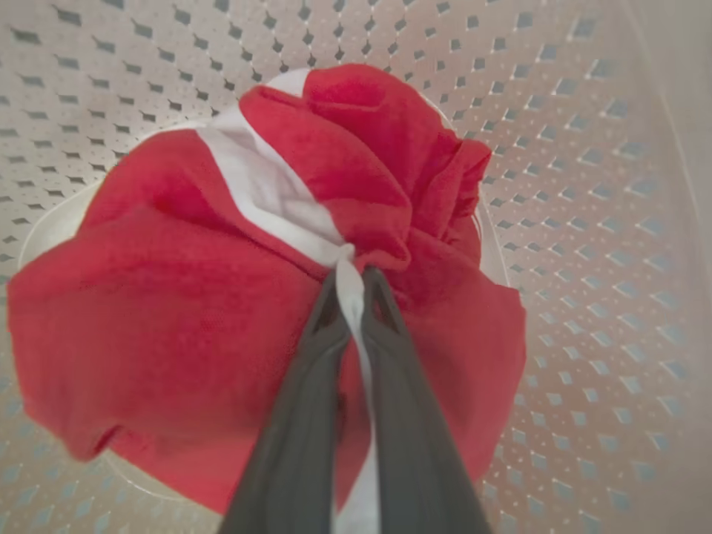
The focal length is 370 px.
the point at 519,154 or the point at 512,218 nearer to camera
Answer: the point at 519,154
the point at 605,499 or the point at 529,265 nearer to camera
Answer: the point at 605,499
the point at 225,33 or the point at 600,250 nearer to camera
Answer: the point at 225,33
If you stretched a string from the point at 600,250 straight to the point at 225,33, how long would it be, in cm?
Answer: approx. 16.3 cm
How much distance lies between the point at 512,218 and the point at 519,154, point to point, in cm?
Answer: approx. 4.0 cm
distance from camera to the point at 6,365, in cm?
Answer: approx. 16.7 cm
Please determine how far apart the point at 605,499 and the point at 529,265 are. In cm, please.
Answer: approx. 11.0 cm
